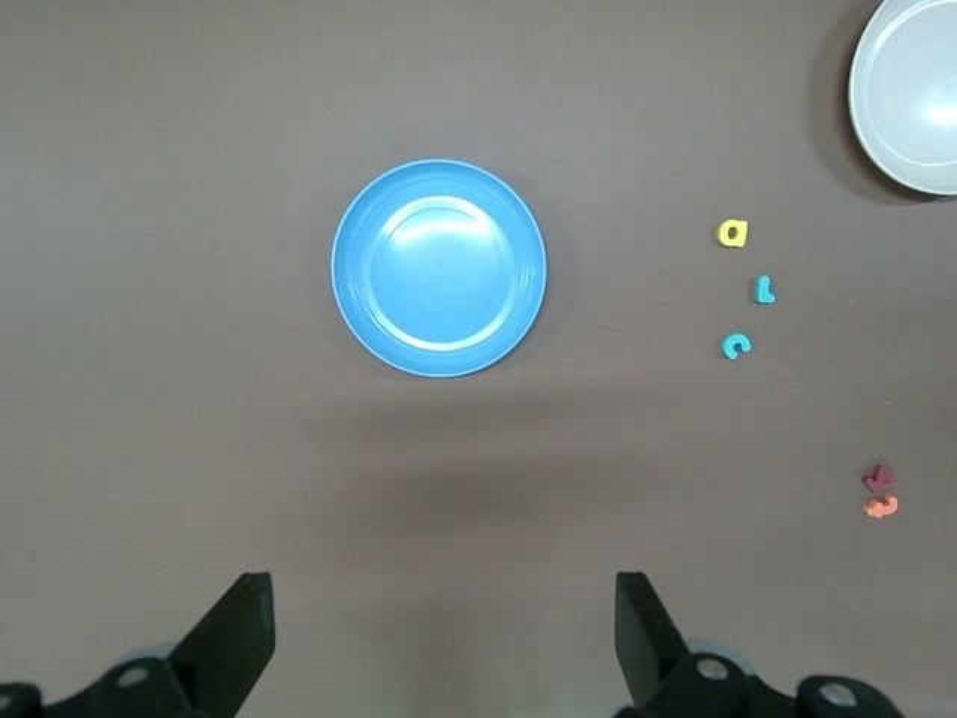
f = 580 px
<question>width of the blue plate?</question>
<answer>approx. 0.195 meters</answer>
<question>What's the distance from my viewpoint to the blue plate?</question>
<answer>approx. 0.544 meters</answer>
